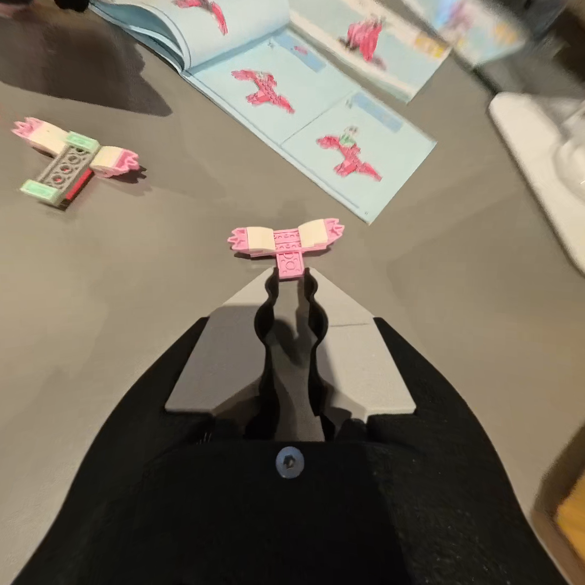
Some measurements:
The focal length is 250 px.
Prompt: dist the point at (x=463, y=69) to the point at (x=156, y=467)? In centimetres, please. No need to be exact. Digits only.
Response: 44

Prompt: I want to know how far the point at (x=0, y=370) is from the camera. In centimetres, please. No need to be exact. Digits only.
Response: 12

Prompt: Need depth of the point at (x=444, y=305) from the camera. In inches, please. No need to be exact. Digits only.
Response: 7

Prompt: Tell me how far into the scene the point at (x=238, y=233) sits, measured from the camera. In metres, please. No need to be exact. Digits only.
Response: 0.15

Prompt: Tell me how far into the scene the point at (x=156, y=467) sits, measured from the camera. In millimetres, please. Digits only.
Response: 50

